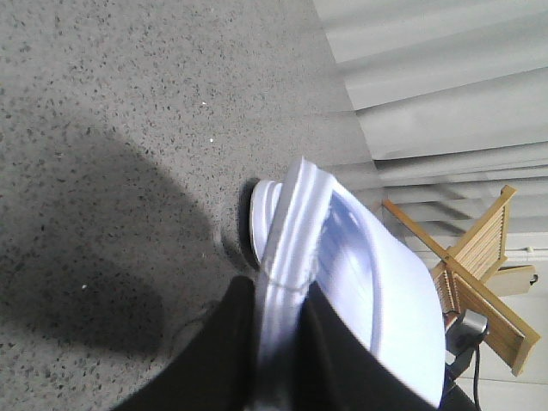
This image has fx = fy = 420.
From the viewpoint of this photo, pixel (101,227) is 216 millimeters away.
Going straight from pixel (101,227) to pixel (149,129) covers 69 millimeters.
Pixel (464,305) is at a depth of 1030 millimeters.
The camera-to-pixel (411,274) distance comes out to 152 millimeters.
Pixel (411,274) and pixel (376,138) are 748 millimeters apart.
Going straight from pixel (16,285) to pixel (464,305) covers 1042 millimeters.
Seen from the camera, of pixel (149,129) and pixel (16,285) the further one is pixel (149,129).
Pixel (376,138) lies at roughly 864 millimeters from the camera.
